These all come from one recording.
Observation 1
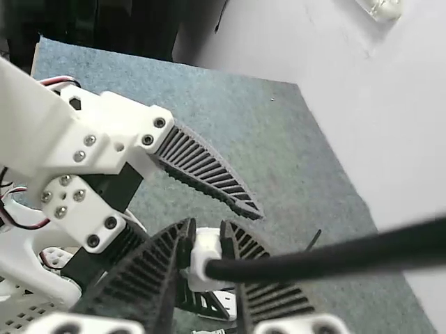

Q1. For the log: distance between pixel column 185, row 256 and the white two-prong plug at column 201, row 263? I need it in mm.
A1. 6 mm

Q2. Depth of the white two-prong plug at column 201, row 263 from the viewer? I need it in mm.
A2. 109 mm

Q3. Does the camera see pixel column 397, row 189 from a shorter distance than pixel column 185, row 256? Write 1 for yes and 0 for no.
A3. 0

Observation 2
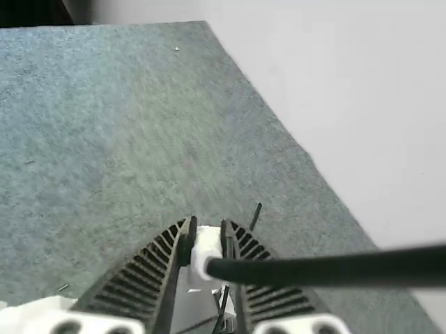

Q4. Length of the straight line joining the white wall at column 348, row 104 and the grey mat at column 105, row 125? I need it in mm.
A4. 352 mm

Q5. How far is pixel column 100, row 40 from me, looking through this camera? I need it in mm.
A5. 545 mm

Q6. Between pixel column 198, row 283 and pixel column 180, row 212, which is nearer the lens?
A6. pixel column 198, row 283

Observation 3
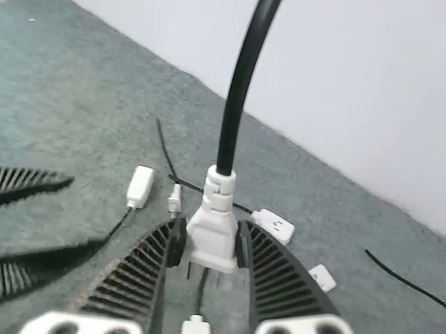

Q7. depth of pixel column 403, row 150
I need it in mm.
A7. 459 mm

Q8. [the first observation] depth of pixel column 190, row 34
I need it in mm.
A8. 1593 mm

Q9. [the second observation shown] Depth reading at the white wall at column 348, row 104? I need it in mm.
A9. 458 mm

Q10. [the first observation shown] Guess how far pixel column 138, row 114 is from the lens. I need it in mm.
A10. 147 mm

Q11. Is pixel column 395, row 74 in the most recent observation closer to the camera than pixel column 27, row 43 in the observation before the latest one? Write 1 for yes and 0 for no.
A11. 1

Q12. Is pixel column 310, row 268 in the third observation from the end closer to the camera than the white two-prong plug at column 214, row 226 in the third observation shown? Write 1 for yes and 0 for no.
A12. 1

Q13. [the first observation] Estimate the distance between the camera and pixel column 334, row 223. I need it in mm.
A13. 567 mm

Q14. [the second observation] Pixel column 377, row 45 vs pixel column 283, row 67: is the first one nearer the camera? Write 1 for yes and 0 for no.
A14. 1

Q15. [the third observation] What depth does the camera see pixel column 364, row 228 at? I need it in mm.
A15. 473 mm

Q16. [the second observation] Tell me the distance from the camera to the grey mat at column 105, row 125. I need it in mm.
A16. 448 mm

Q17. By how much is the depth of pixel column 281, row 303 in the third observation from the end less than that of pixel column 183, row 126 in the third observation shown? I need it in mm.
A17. 436 mm

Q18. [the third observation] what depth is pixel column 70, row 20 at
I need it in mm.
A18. 621 mm

